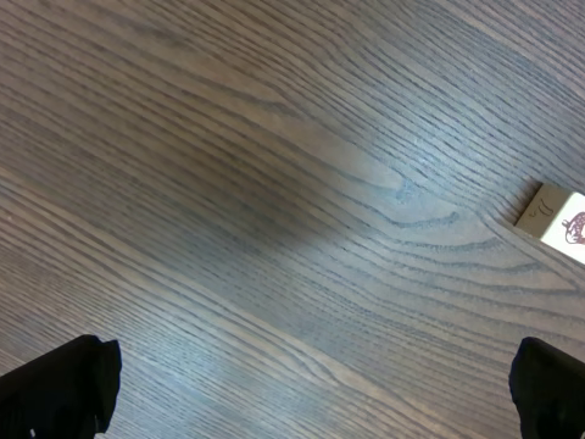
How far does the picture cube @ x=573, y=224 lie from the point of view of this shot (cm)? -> 20.3 centimeters
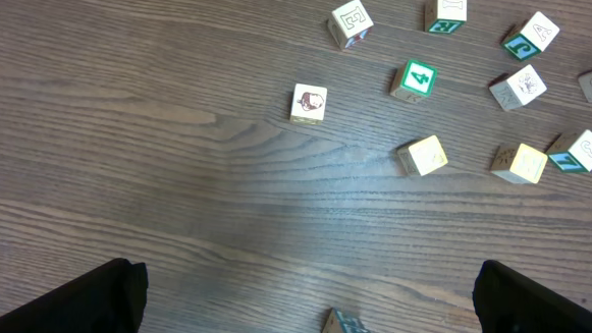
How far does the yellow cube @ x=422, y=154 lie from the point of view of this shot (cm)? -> 31.0 centimeters
